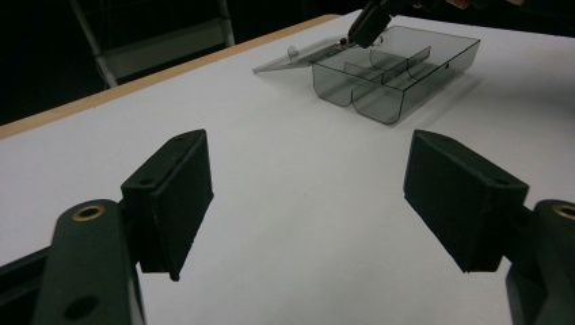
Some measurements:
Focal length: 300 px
range to pixel (151, 22) ... 155.4 centimeters
3D distance between pixel (151, 221) and pixel (457, 99) ... 38.2 centimeters
line length pixel (244, 224) to pixel (534, 155) ... 27.0 centimeters
pixel (534, 155) distance from viewpoint ... 26.9 centimeters
nearest to cam (pixel (422, 180)|pixel (296, 229)) ... pixel (422, 180)
camera depth of pixel (244, 224) ... 23.5 centimeters
